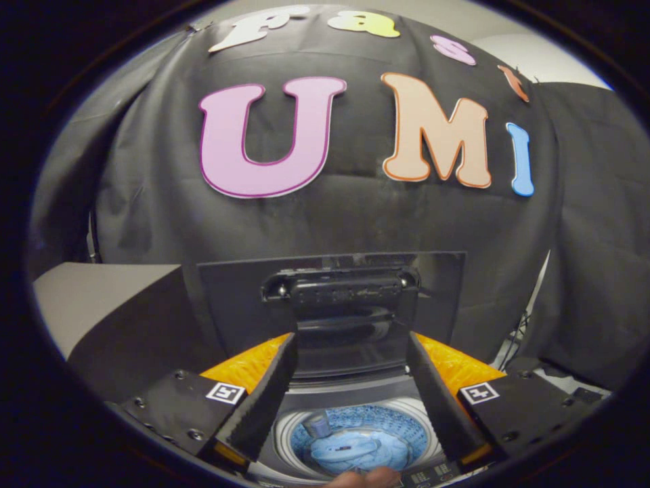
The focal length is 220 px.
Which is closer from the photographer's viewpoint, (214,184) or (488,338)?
(214,184)

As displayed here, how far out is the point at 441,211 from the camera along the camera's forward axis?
1.456 ft

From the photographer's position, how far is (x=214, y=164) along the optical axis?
0.39 m

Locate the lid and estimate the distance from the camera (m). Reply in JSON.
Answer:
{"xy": [334, 298], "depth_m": 0.259}

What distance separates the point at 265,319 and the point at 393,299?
0.550 ft

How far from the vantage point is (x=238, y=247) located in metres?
0.43

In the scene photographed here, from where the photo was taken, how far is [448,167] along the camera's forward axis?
410mm

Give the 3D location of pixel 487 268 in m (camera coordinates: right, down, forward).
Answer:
(0.459, 0.078, 0.505)

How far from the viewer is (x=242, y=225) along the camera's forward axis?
1.389 feet

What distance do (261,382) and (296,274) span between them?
176 mm

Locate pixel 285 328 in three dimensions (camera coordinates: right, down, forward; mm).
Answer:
(-55, 125, 269)

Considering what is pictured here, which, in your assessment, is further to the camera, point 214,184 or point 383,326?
point 214,184

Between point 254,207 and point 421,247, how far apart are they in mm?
368

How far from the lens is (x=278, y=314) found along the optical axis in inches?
10.29

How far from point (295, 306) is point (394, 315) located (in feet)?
0.44

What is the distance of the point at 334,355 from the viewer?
29.4 centimetres

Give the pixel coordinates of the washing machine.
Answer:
[354,414]

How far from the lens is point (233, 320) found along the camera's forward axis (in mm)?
255

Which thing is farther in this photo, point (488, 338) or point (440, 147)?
point (488, 338)
